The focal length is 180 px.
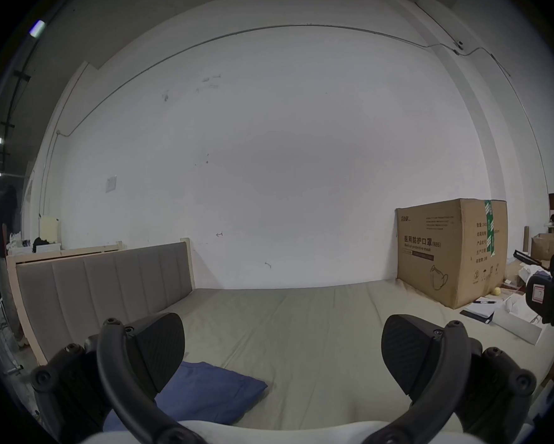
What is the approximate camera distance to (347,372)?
0.339 meters

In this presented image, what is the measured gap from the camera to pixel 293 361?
1.401ft

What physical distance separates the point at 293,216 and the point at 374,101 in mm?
1189

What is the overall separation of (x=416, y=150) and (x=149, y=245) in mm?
2325

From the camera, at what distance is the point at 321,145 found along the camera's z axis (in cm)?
115.0

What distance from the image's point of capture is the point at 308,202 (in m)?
1.149

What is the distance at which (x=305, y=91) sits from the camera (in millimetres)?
1173

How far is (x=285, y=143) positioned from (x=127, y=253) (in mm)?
1153

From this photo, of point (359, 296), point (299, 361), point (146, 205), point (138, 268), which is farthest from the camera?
point (146, 205)

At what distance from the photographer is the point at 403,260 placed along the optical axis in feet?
3.220

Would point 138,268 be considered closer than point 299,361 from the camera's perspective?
No

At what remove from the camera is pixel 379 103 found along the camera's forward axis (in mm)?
1109

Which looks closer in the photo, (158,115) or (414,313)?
(414,313)

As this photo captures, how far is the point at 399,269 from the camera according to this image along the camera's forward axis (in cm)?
103.0

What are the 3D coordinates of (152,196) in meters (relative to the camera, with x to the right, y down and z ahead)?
(-1.053, -0.227, 1.270)

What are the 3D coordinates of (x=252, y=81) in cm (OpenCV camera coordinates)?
(-22.5, -120.8, 122.0)

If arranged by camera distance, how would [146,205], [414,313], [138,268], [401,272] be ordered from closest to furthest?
[414,313]
[138,268]
[401,272]
[146,205]

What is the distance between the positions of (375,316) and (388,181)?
3.035ft

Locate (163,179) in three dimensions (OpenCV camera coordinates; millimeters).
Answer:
(-935, -360, 1264)

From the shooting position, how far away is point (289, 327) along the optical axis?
637 mm

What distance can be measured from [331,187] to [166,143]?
4.607ft

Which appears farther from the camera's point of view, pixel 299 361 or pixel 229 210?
pixel 229 210

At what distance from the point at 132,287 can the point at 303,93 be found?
1.678 metres
